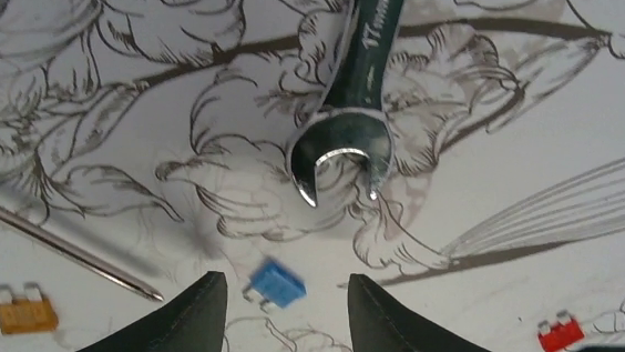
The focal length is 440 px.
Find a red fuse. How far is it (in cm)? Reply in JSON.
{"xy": [559, 335], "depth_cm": 20.4}
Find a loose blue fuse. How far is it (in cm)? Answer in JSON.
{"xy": [274, 281], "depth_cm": 16.5}
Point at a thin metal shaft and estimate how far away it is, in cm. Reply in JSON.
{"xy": [59, 245], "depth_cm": 14.1}
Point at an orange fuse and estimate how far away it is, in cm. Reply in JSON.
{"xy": [28, 311], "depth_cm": 15.7}
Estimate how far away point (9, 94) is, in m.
0.120
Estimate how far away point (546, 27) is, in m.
0.131
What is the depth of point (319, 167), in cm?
14.4
